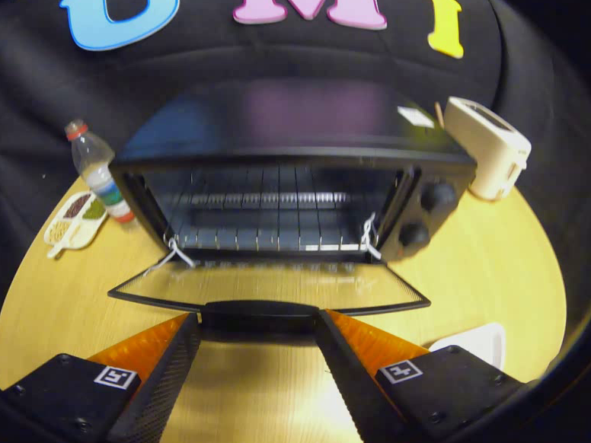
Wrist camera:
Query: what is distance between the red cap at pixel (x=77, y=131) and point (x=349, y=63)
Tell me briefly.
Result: roughly 591 millimetres
